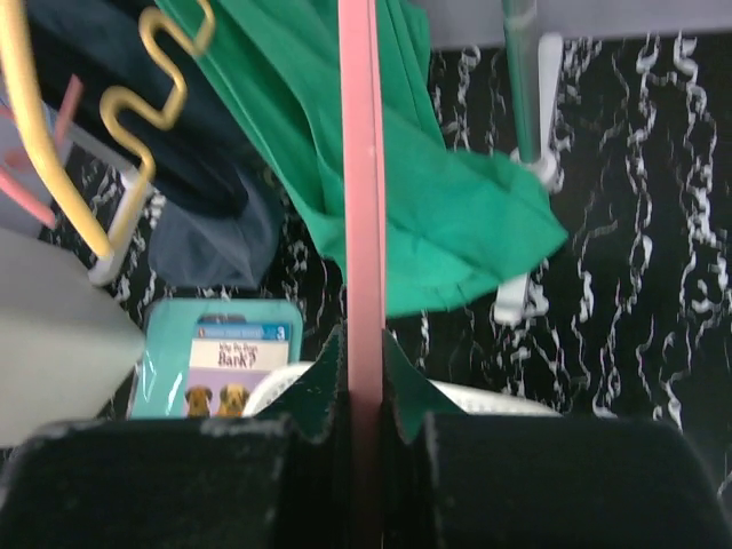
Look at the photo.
Determine whether the spot at pixel (0, 360) or the spot at pixel (343, 345) is closer to the camera. Use a full sentence.
Answer: In this photo, of the spot at pixel (0, 360) and the spot at pixel (343, 345), the one closer to the camera is the spot at pixel (343, 345).
Estimate how far from the lens the pink bar at (364, 172) is. Round it. Use a full sentence.
Answer: Along the camera's viewing axis, the pink bar at (364, 172) is 9 cm out.
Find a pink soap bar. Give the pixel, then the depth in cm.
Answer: I can't tell, because I don't see any pink soap bar.
